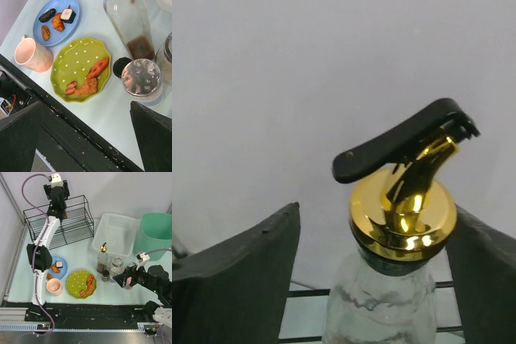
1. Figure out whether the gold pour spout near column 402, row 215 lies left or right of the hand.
right
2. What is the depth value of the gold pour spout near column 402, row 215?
97 mm
